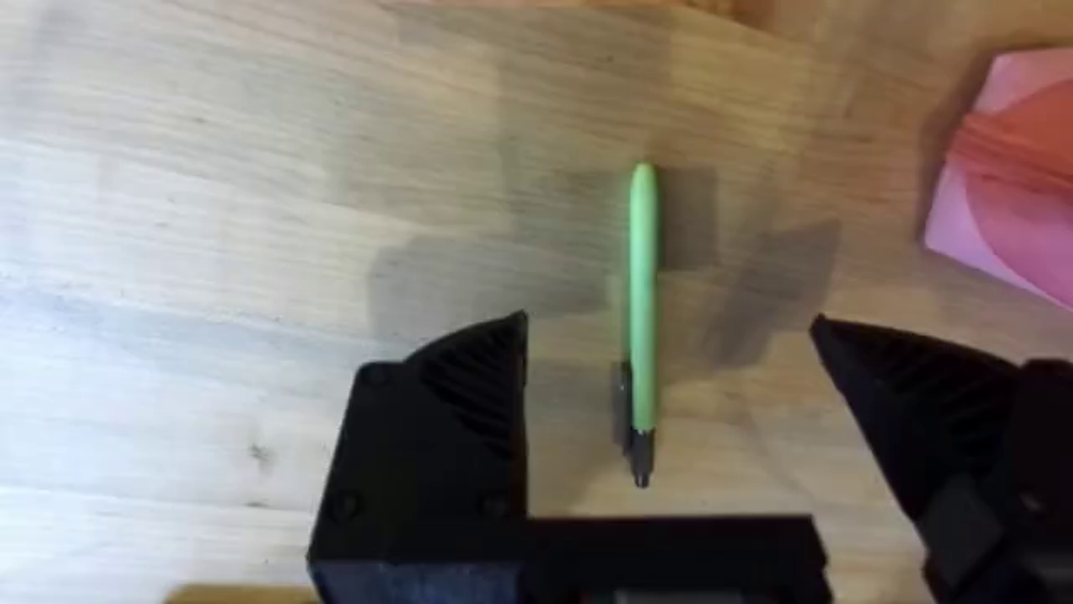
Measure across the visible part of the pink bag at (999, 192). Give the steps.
True size ≈ 8.3 cm
Edge pixels: (999, 57), (999, 277)
Apparent size = 277 - 57 = 220 px
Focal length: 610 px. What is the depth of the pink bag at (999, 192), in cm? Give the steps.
Depth = focal length · true size / apparent size = 610 · 8.3 / 220 = 23.0 cm
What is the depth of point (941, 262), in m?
0.266
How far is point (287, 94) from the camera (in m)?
0.197
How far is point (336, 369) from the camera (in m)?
0.239
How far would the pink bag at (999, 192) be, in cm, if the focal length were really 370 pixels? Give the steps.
Depth = focal length · true size / apparent size = 370 · 8.3 / 220 = 14.0 cm
